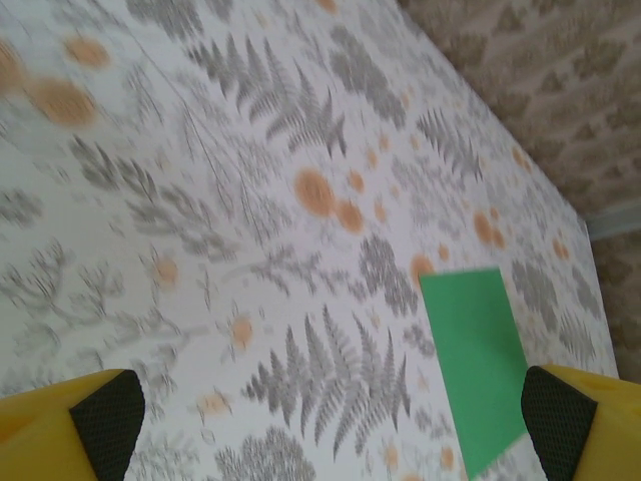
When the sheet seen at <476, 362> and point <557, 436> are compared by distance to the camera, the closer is point <557, 436>.
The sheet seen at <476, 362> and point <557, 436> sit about 35.8 centimetres from each other.
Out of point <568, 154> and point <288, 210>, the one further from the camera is point <568, 154>.
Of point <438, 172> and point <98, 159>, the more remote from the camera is point <438, 172>.
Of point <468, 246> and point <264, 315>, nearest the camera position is point <264, 315>.
